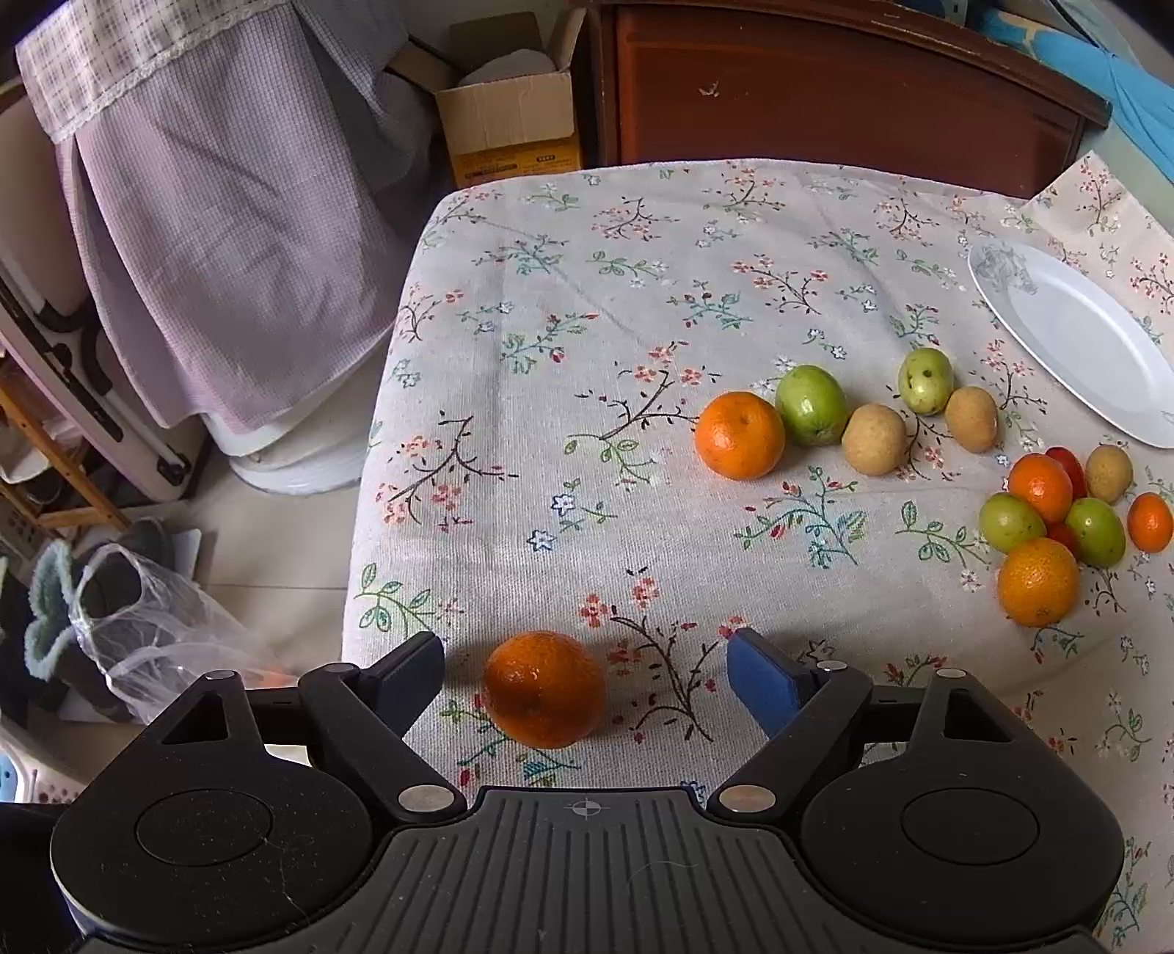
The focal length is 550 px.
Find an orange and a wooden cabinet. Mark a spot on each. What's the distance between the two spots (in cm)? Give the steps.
Orange: pixel (545, 688), depth ≈ 13.5 cm
Wooden cabinet: pixel (830, 89), depth ≈ 28.9 cm
Gap in the image plane ≈ 40.4 cm
Depth gap = 28.9 - 13.5 = 15.4 cm
Straight-line distance = √(gap in the image plane² + depth gap²) = √(40.4² + 15.4²) = 43.2 cm
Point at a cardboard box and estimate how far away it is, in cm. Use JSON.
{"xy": [507, 111], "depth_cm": 40.5}
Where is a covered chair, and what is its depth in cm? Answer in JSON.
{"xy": [221, 243], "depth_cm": 36.2}
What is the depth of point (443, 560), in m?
0.19
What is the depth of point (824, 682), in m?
0.10
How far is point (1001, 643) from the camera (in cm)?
15.6
